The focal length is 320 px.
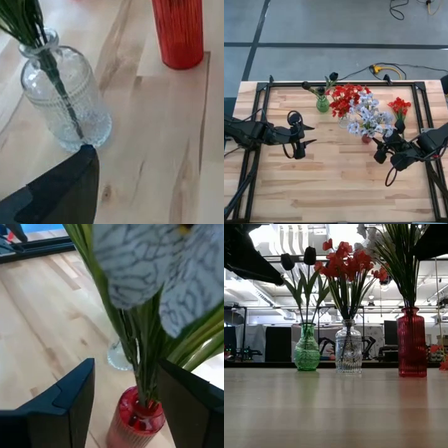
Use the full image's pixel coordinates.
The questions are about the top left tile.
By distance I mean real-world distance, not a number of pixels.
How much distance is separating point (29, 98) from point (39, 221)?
0.238 m

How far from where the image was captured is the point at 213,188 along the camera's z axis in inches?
11.03

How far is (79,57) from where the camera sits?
11.56 inches

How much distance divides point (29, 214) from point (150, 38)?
0.393 meters

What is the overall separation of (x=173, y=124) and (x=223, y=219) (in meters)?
0.108

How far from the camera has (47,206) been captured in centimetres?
6.8

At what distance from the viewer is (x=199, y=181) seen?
28.8 centimetres

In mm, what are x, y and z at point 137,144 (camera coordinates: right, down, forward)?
(27, 33, 330)

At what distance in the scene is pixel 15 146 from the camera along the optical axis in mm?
369

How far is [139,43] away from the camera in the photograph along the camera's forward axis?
1.417 feet

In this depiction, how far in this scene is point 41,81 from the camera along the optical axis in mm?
281

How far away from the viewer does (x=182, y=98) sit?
35.4 cm

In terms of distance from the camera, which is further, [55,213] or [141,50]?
[141,50]

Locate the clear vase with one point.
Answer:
[67,100]

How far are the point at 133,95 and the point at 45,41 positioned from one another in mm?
141

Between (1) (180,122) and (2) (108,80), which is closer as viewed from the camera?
(1) (180,122)

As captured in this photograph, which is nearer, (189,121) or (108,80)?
(189,121)

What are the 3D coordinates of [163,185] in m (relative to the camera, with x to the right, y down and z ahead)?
(0.048, 0.067, 0.295)
